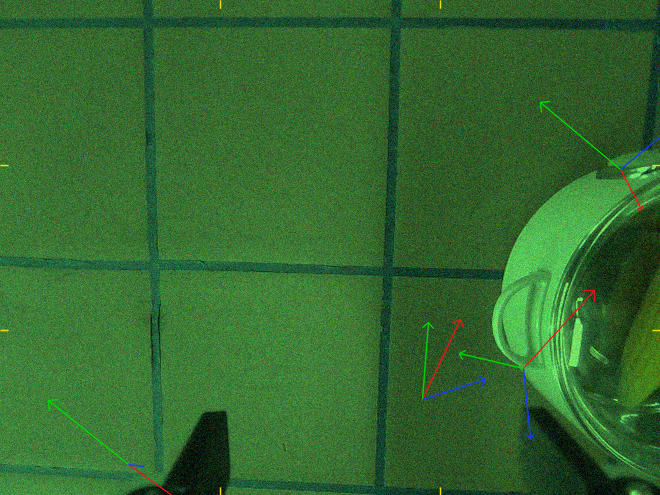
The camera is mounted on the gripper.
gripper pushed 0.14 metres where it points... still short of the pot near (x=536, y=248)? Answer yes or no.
yes
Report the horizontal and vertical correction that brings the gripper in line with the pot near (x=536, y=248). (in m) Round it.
0.15 metres to the right and 0.03 metres up
